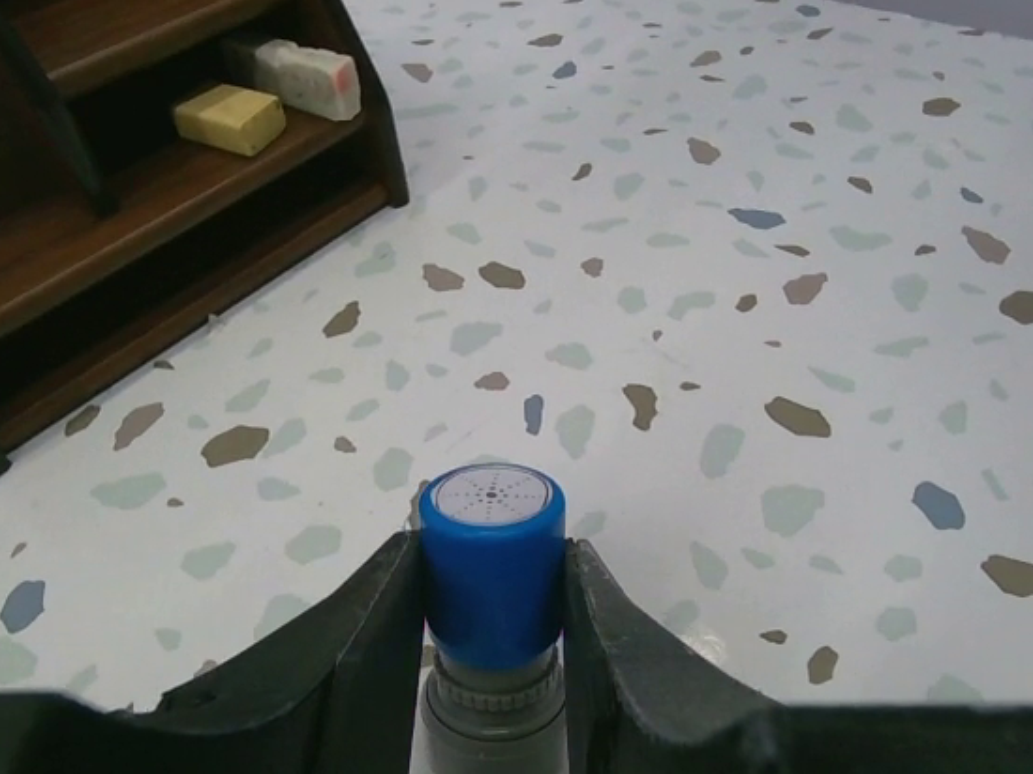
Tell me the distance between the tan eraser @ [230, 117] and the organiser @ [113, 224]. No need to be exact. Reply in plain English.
Roughly 5 cm in a straight line.
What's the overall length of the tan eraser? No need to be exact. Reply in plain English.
It comes to about 4 cm.
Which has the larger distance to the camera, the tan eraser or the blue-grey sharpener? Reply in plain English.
The tan eraser, I'd say.
